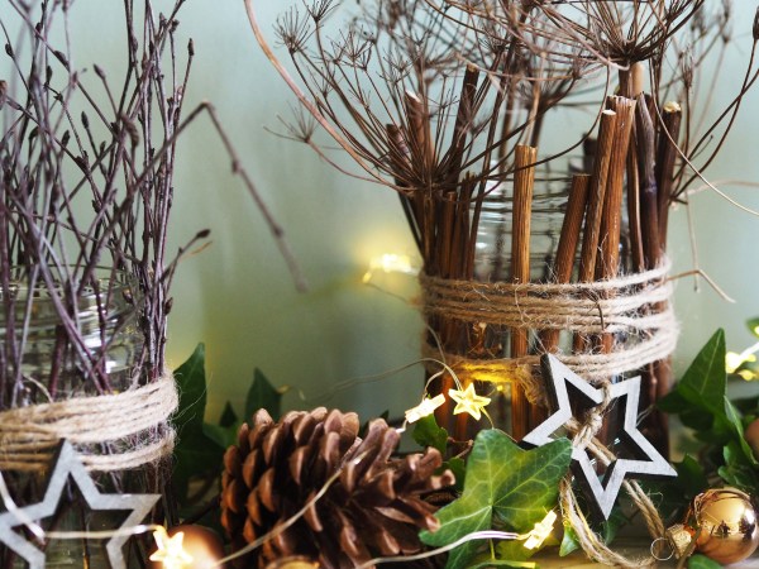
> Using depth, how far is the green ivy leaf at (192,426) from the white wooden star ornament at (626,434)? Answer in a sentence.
Going straight from the green ivy leaf at (192,426) to the white wooden star ornament at (626,434) covers 18.7 cm.
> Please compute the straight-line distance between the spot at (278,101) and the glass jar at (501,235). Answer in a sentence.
The segment joining the spot at (278,101) and the glass jar at (501,235) has a length of 13.3 cm.
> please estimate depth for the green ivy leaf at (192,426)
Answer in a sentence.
The depth of the green ivy leaf at (192,426) is 54.6 cm.
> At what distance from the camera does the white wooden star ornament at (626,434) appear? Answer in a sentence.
In this image, the depth of the white wooden star ornament at (626,434) is roughly 50.4 cm.
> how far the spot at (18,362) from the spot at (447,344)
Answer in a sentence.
The vector from the spot at (18,362) to the spot at (447,344) has a length of 18.0 cm.
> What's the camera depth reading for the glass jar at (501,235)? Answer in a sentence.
The glass jar at (501,235) has a depth from the camera of 53.7 cm.
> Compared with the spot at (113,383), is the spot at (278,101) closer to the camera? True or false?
false
